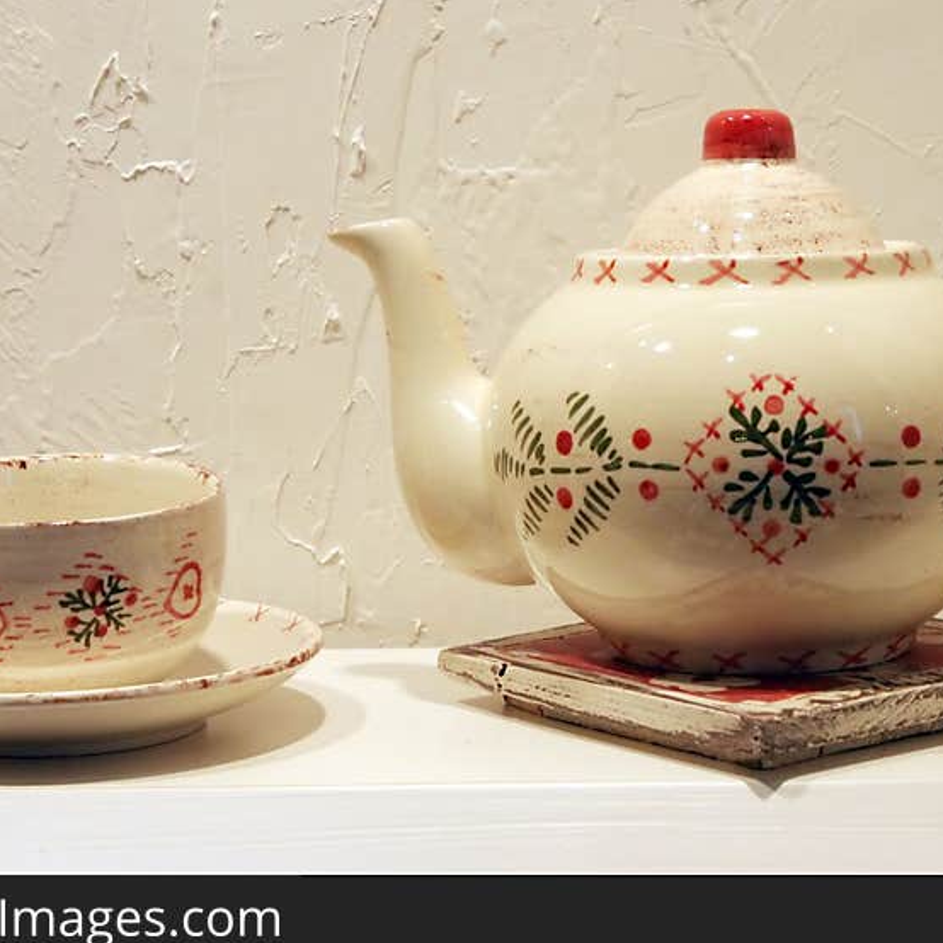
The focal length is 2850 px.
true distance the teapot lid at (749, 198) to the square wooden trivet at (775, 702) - 145 mm.
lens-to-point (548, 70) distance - 960 mm.
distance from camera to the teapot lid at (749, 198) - 819 mm.
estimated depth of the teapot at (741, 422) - 784 mm.
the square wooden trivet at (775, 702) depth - 791 mm.
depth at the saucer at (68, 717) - 796 mm.
